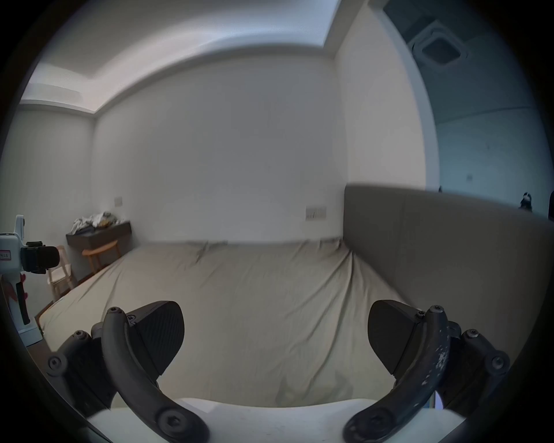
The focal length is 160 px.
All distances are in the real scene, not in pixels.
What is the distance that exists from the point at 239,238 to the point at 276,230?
33.3cm

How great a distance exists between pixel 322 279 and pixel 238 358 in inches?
22.75

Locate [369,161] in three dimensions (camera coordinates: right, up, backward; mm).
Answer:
(606, 396, -916)

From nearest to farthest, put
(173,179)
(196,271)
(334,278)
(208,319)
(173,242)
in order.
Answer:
(208,319) → (334,278) → (196,271) → (173,179) → (173,242)

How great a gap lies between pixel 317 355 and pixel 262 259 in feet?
2.467

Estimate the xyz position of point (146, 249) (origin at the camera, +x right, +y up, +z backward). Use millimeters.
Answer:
(-1248, -261, -1223)

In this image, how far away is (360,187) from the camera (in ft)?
3.221

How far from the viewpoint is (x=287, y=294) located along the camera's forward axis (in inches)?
28.21

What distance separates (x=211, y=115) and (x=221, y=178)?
0.599m

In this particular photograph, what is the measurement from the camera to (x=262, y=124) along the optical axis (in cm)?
119.2

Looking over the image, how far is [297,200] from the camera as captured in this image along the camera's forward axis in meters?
1.325

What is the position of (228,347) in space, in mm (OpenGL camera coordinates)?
(-163, -418, -426)

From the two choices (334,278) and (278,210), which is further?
(278,210)

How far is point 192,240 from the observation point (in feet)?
4.651

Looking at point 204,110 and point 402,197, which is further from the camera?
point 204,110

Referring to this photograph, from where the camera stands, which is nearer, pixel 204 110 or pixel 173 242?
pixel 204 110

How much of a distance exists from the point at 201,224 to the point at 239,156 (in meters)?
0.689

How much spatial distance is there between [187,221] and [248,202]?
615mm

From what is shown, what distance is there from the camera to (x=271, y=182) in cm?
129.7

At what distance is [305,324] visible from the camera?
0.527 metres

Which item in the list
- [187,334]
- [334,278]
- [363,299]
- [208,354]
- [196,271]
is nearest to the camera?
[208,354]

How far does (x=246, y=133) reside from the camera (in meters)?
1.209

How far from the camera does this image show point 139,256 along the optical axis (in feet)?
3.513
